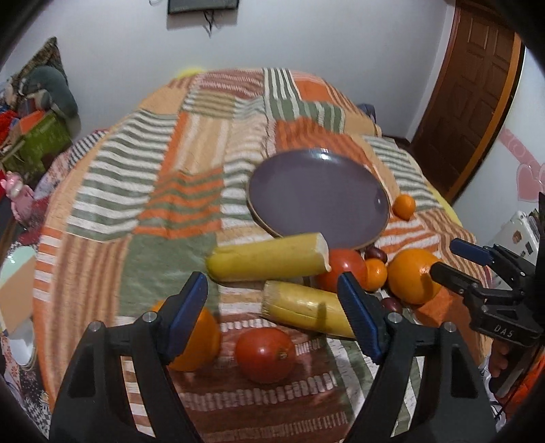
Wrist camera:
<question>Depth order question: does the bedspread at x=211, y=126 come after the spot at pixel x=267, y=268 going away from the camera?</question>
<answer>Yes</answer>
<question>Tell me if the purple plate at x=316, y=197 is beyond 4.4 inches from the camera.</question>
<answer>Yes</answer>
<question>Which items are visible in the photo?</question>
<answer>A dark round plate, several red and orange round items, blocky yellowish-green pieces and black gripper parts are visible.</answer>
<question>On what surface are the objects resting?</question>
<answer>A patterned, multicoloured bed cover.</answer>
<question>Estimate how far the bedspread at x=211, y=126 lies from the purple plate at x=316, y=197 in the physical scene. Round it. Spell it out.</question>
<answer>Eleven inches</answer>
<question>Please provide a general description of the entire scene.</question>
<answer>The photo shows a room in which a dark round plate and various items resembling fruit and vegetables are spread over a patterned, multicoloured cover. Black gripper parts are visible in the foreground and at the right. Pale walls and a brown door or wooden panel can be seen in the background.</answer>
